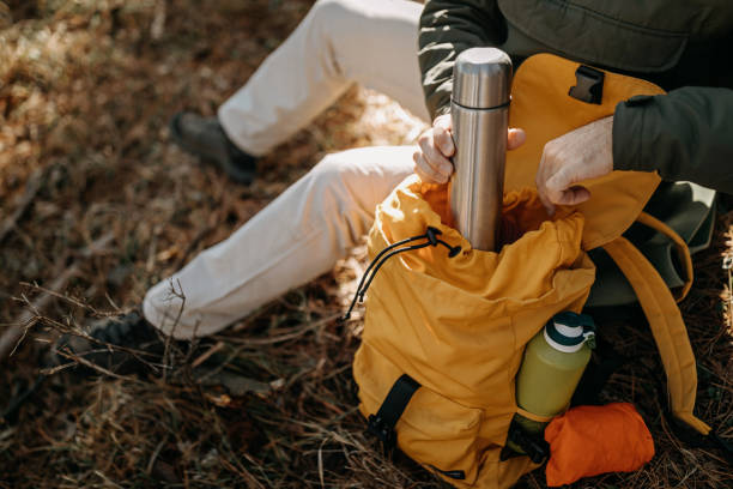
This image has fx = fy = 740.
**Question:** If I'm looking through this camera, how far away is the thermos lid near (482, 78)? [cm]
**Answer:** approximately 83.9 cm

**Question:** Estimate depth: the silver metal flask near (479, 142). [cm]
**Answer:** approximately 89.2 cm

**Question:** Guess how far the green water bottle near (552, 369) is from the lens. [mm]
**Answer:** approximately 974 mm

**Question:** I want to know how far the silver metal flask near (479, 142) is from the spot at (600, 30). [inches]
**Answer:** approximately 10.6 in

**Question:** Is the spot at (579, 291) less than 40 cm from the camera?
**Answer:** no

